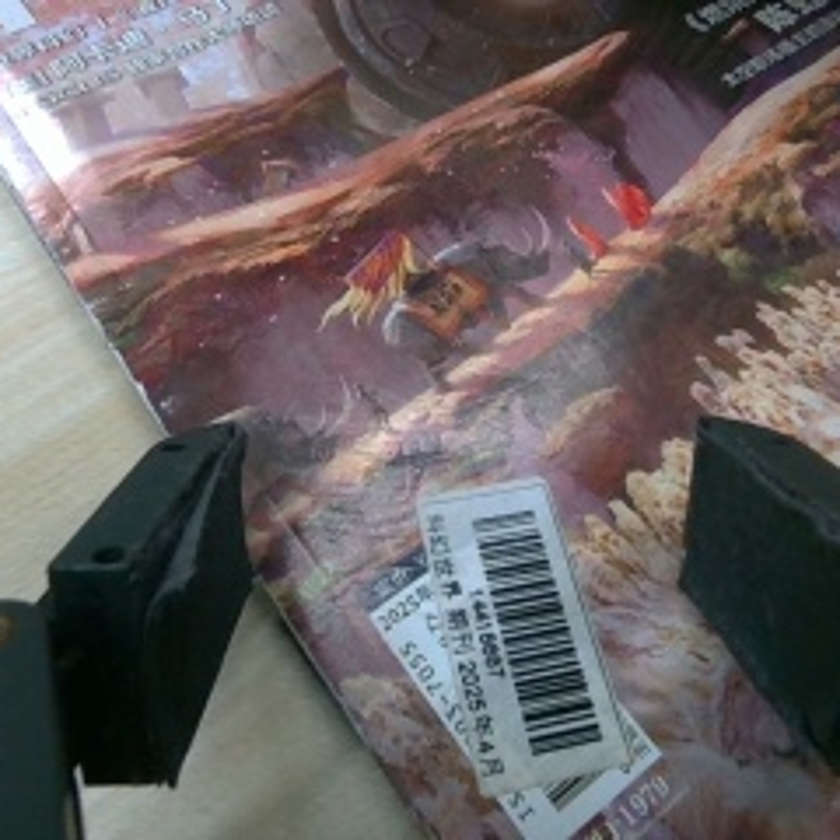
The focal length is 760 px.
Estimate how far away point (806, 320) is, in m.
0.118
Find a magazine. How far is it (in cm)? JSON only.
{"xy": [463, 236], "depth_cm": 12.9}
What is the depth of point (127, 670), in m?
0.064
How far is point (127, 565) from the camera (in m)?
0.063
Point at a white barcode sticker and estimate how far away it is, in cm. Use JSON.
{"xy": [530, 684], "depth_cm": 8.8}
